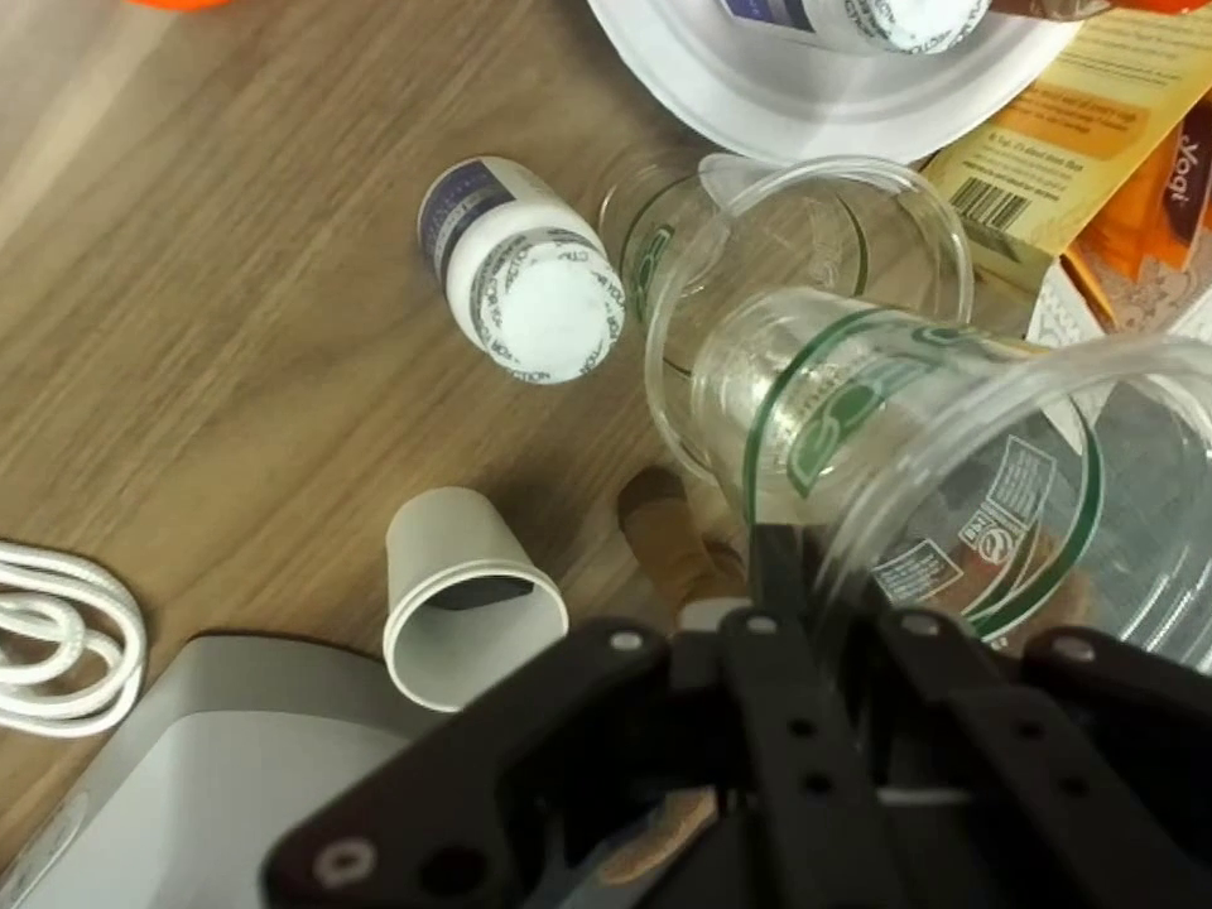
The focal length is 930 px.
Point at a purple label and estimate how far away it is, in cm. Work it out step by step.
Position in the image: (470, 191)
Edges: (423, 252), (491, 172)
Size in the image = sqrt((491 - 423)^2 + (252 - 172)^2) = 105 px
Real size ≈ 3.1 cm
Depth = focal length * real size / size in the image = 930 * 3.1 / 105 = 27.5 cm
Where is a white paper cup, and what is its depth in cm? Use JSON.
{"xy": [453, 648], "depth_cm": 33.2}
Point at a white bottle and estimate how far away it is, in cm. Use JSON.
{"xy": [527, 275], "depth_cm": 23.2}
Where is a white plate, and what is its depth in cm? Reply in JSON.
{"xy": [796, 102], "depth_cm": 30.7}
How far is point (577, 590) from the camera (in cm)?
40.1
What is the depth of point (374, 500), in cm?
34.5
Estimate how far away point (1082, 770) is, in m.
0.091
